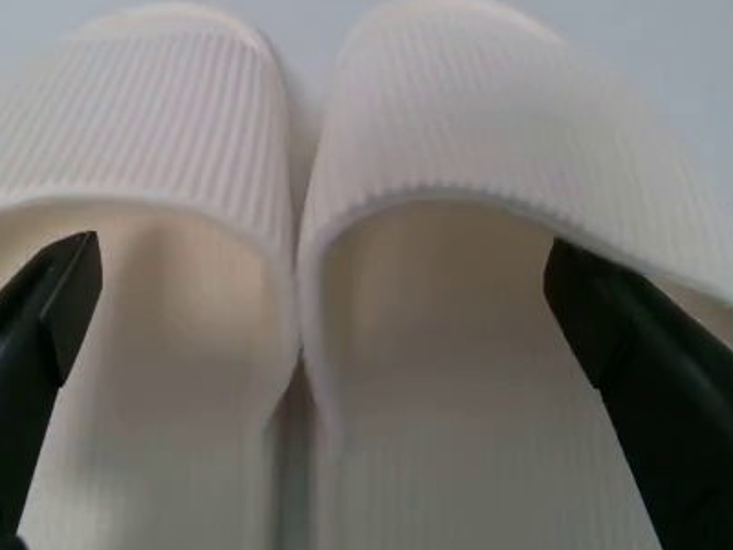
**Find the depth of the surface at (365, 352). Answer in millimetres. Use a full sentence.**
The camera sees the surface at (365, 352) at a depth of 156 millimetres.

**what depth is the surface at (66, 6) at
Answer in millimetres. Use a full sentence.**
The distance between the lens and the surface at (66, 6) is 211 millimetres.

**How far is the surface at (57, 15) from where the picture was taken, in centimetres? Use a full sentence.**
The estimated depth of the surface at (57, 15) from the camera is 21.1 centimetres.

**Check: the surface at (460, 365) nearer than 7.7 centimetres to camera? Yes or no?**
No

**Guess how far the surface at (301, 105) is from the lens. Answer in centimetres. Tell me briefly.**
The depth of the surface at (301, 105) is 20.4 centimetres.

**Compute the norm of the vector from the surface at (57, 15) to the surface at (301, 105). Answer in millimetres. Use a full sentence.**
A straight line from the surface at (57, 15) to the surface at (301, 105) would be 101 millimetres long.

